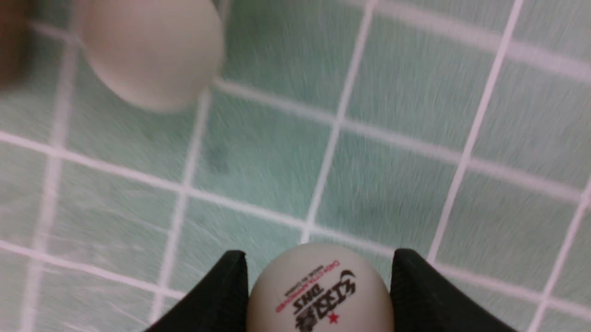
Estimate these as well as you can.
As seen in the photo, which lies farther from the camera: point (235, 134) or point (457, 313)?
point (235, 134)

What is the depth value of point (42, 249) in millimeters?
220

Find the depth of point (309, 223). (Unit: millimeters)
209

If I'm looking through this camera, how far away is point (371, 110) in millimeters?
203

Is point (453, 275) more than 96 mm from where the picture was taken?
yep

